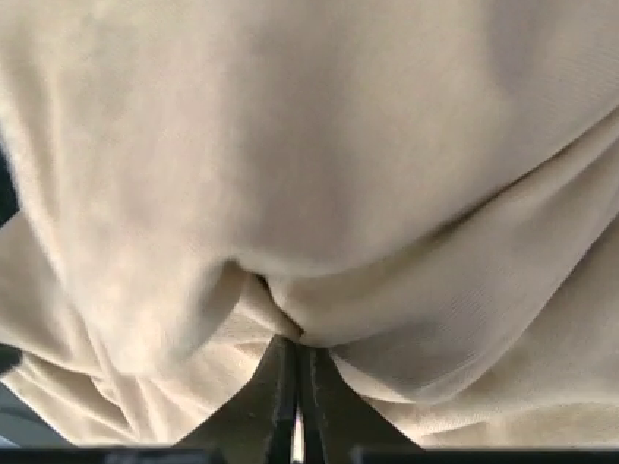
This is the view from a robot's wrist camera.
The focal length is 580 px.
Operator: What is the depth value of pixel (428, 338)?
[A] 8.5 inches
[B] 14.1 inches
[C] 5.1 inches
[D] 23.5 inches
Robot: C
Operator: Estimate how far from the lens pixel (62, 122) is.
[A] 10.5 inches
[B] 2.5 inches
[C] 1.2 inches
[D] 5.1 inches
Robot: D
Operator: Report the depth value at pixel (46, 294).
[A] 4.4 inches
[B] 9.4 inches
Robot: B
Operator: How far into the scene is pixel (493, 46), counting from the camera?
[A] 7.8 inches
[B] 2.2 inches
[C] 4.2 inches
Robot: C
